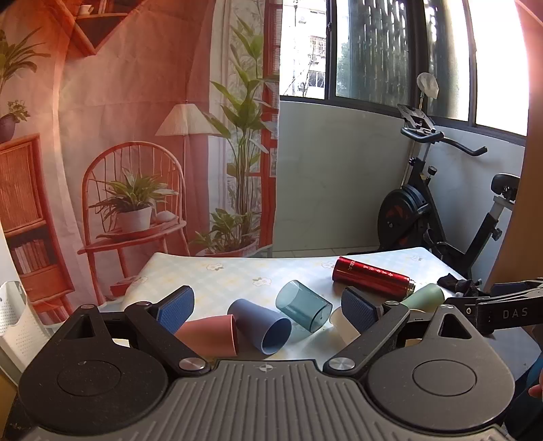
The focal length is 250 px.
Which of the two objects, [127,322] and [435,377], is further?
[127,322]

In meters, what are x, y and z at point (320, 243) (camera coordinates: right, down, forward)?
(0.386, 0.098, 1.773)

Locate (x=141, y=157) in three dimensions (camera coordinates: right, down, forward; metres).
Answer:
(-0.446, -0.257, 0.805)

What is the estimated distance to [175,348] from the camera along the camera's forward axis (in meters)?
0.067

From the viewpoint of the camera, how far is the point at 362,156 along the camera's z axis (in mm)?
1563

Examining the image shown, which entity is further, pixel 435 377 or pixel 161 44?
pixel 161 44

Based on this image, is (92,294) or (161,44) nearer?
(161,44)

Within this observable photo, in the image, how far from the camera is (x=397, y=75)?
5.032ft

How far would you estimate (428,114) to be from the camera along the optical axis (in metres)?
1.492

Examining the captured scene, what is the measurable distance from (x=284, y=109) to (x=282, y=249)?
921 mm

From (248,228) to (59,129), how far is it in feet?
3.142

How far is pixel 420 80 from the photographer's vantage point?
132.7cm

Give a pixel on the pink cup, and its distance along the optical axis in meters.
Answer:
[210,333], 0.363 meters

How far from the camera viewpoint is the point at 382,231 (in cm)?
157.9

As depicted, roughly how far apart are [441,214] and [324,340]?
1.381 metres

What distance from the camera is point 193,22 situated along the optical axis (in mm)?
706

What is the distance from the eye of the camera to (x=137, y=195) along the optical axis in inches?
33.27

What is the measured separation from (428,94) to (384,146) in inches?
21.39
